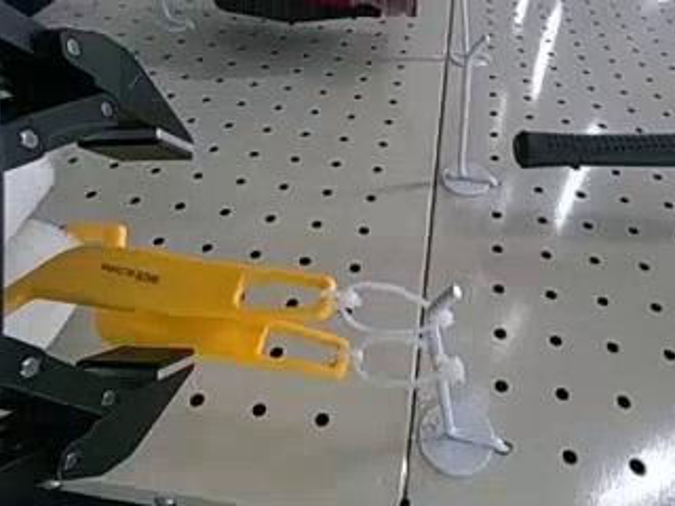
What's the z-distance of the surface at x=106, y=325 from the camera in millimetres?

176

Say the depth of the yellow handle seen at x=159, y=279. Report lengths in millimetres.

155

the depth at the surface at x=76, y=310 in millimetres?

251

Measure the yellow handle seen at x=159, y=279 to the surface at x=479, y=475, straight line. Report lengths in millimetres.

152

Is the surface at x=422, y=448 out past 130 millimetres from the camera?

yes

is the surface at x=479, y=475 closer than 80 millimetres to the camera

no

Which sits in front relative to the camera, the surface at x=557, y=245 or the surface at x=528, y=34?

surface at x=557, y=245

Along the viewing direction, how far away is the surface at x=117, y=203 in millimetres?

302

